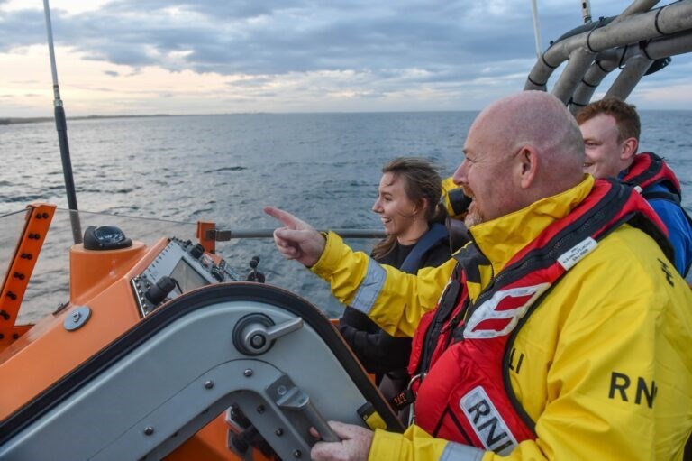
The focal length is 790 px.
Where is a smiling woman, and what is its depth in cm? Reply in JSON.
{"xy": [400, 253], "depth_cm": 225.5}
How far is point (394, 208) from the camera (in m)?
2.214
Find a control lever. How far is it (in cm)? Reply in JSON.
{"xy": [305, 410], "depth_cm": 135.9}
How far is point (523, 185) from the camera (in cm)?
135.4
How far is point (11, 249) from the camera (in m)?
2.032
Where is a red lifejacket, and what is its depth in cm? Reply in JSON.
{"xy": [498, 318], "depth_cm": 131.3}
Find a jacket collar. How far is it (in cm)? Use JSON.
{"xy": [525, 224], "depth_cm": 135.2}
